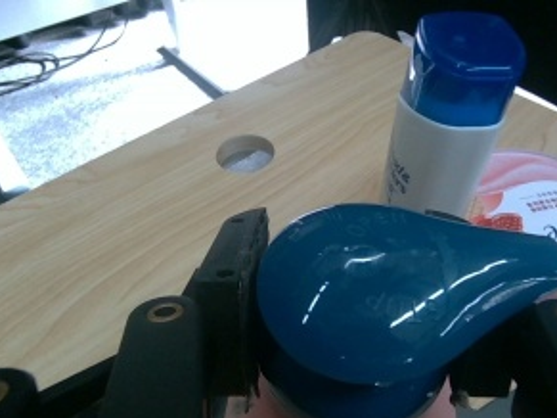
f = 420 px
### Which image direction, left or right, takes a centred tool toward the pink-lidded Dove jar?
right

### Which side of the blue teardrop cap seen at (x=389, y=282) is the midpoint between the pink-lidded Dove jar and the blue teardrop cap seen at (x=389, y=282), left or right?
right

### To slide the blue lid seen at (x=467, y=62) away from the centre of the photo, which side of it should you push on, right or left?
left

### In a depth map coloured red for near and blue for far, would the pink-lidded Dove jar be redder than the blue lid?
no

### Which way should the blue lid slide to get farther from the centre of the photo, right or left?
right

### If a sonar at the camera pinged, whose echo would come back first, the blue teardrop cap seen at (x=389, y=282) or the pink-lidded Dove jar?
the blue teardrop cap

